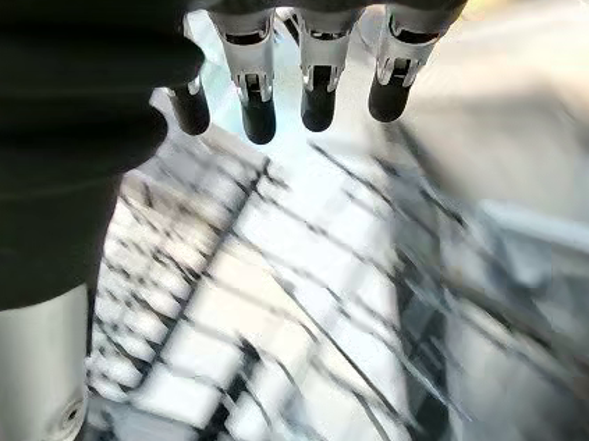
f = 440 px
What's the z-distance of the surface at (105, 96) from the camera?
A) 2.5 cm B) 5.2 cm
B
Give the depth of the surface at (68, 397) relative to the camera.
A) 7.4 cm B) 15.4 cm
A
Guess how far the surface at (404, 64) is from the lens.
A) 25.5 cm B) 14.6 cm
B
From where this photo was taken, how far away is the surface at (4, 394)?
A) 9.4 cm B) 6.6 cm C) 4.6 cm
B
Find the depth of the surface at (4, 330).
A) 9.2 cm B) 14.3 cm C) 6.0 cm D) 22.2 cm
C
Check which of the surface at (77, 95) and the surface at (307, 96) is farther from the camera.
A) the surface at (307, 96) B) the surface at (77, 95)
A
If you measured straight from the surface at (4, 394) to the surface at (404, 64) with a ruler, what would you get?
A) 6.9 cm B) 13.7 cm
B
